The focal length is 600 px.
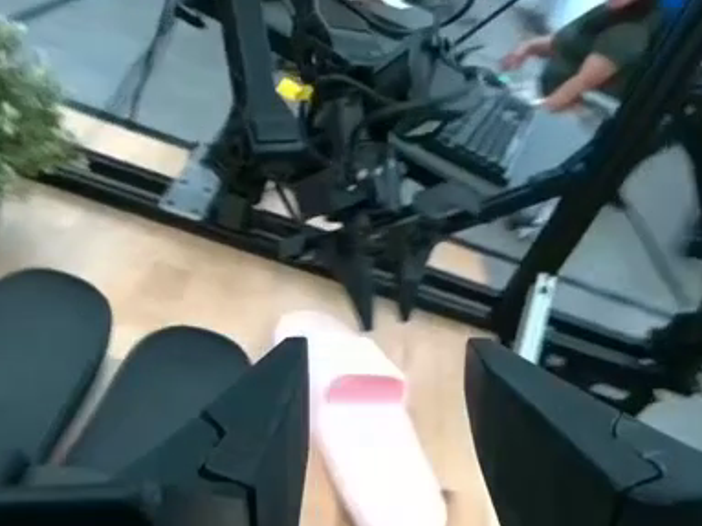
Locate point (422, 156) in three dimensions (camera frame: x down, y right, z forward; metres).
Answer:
(-0.174, 0.116, 0.973)

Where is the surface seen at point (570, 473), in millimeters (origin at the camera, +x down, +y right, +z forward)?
(24, 25, 70)

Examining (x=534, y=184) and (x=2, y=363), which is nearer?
(x=2, y=363)

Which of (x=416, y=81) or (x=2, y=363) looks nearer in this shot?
(x=2, y=363)

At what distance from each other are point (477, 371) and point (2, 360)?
26.2 centimetres

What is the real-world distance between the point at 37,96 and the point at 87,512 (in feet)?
1.771

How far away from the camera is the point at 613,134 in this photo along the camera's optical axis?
59.6 centimetres

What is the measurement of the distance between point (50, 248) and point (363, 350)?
1.108 feet

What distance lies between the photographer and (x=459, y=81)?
1.654 ft

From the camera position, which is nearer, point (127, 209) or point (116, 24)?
point (127, 209)

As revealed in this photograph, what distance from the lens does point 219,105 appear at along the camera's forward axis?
8.378 feet

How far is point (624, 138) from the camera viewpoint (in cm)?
58.8

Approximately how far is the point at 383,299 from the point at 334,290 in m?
0.065

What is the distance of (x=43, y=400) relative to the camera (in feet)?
0.888

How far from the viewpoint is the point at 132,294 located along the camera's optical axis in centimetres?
59.4

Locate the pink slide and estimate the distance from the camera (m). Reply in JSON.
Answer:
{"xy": [367, 442], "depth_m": 0.519}

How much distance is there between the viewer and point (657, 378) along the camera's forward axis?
2.523 ft

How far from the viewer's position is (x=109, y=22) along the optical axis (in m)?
2.886
